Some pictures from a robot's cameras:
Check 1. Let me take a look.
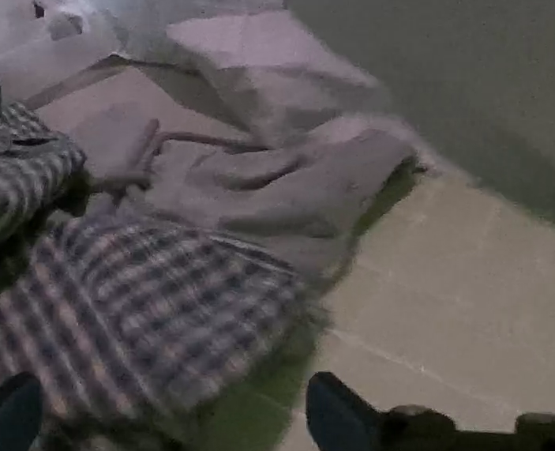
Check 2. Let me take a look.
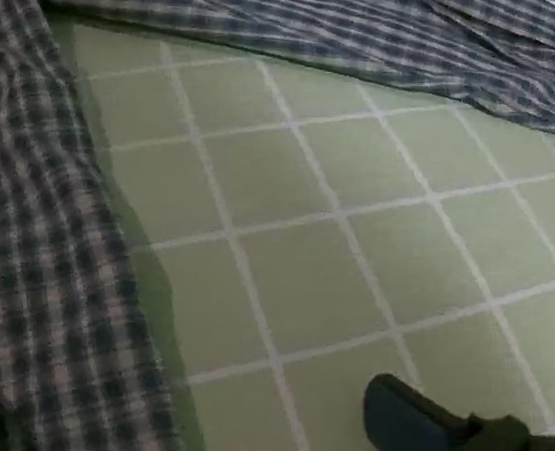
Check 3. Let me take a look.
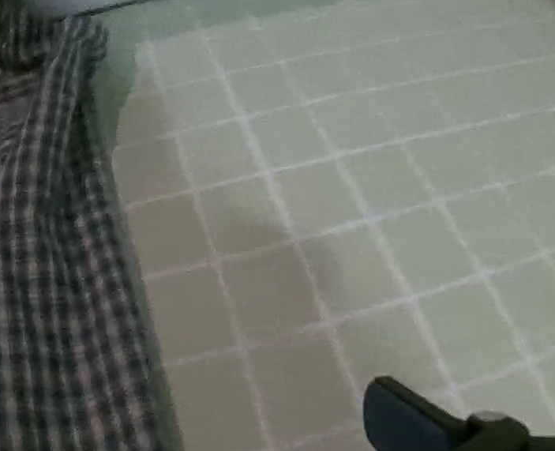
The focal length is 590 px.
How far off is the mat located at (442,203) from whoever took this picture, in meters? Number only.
0.285
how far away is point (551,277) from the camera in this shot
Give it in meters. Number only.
0.255
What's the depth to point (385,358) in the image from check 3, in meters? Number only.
0.232
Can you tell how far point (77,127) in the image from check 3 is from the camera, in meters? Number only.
0.312
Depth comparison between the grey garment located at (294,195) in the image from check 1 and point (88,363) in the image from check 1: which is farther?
grey garment located at (294,195) in the image from check 1
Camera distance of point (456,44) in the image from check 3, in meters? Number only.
0.378
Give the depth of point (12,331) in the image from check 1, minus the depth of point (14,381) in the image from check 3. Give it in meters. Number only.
-0.030
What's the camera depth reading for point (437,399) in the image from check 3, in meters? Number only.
0.220
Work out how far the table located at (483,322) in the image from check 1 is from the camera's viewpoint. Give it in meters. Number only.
0.271
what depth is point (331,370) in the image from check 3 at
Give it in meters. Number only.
0.229
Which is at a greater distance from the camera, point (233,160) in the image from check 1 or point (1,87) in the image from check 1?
point (1,87) in the image from check 1
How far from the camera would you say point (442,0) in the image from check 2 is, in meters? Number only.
0.291
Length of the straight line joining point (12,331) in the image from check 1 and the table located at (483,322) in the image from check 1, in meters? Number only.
0.210
